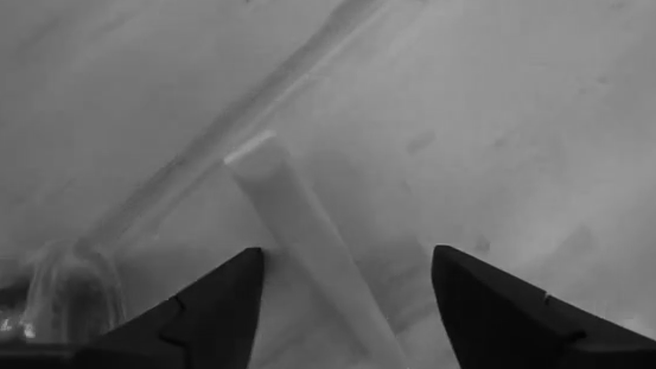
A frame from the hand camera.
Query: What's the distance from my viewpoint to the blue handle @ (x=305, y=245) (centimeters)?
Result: Looks like 10.0 cm.
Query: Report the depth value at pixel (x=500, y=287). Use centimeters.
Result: Close to 7.8 cm.
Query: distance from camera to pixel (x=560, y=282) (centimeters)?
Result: Depth: 13.4 cm.
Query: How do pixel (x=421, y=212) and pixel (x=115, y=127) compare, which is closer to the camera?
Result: Going with pixel (x=115, y=127).
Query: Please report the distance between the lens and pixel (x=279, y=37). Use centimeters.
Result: 10.1 cm.
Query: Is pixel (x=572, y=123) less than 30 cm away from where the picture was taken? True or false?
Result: True
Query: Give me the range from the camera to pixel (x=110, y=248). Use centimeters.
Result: Estimated at 10.0 cm.
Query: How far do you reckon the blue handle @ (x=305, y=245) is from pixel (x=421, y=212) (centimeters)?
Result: Around 4.0 cm.
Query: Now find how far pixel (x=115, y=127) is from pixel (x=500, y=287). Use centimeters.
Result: Around 9.7 cm, point to point.
